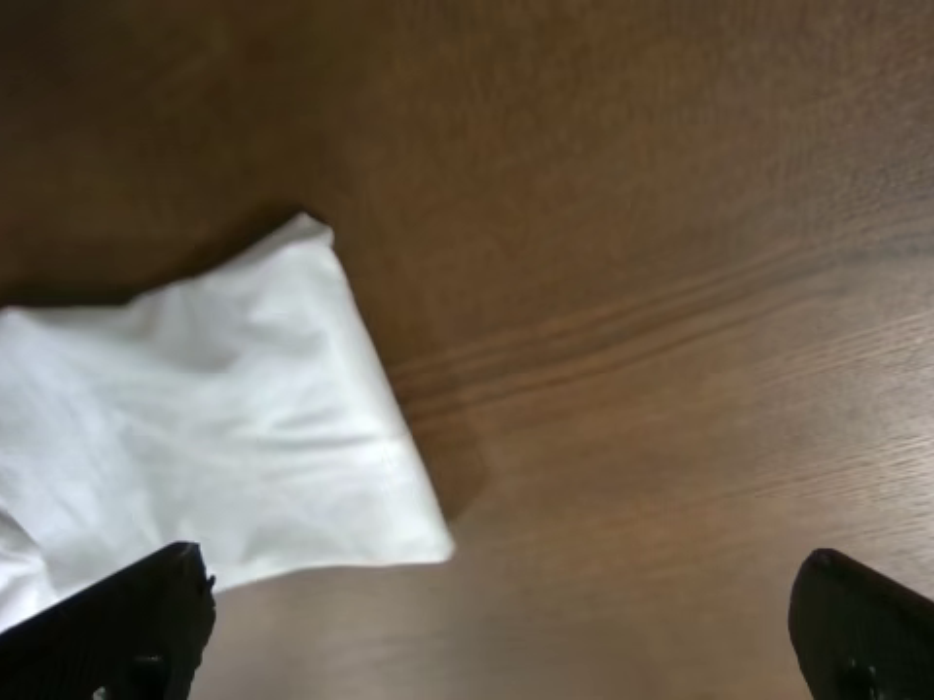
- fingertips to the white fabric @ x=179, y=417 along approach axis: 7.8 in.
- the white fabric @ x=179, y=417 sideways correction: Left 6.4 in.
